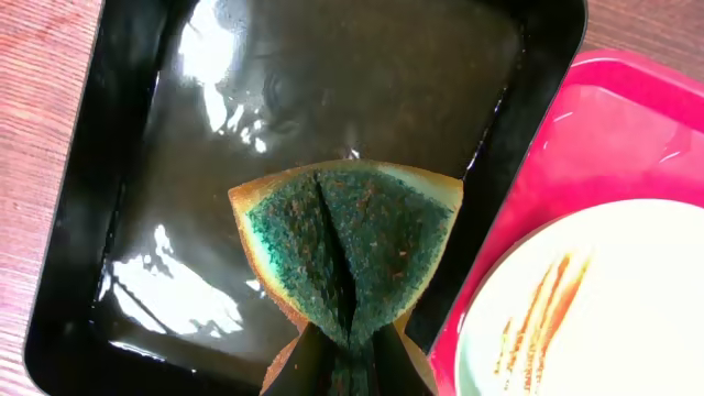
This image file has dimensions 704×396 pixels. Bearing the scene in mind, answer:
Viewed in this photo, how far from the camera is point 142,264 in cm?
20.7

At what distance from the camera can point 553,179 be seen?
0.203 metres

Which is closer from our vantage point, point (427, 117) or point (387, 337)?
point (387, 337)

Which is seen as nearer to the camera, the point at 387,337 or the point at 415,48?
the point at 387,337

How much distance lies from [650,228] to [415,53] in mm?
172

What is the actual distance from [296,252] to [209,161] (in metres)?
0.136

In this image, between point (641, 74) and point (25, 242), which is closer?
point (641, 74)

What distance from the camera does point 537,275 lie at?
213 millimetres

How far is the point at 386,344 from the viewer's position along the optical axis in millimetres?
70

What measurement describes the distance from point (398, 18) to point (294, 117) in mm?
74

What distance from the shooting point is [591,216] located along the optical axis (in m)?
0.206

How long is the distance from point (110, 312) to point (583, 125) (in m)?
0.296

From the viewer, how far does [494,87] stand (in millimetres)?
191

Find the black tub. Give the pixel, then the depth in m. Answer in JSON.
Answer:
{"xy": [143, 132], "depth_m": 0.192}

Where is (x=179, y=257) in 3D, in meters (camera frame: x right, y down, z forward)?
(-0.101, 0.034, 0.207)

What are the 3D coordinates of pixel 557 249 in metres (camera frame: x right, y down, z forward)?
(0.120, 0.029, 0.208)

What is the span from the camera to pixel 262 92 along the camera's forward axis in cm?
18.9

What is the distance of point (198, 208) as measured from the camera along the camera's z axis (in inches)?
7.92
